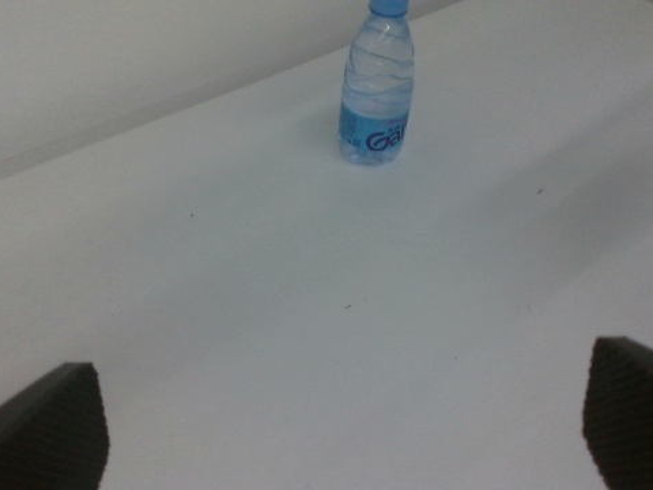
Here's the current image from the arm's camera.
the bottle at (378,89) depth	54.1 cm
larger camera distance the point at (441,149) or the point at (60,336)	The point at (441,149)
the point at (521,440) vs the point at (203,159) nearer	The point at (521,440)
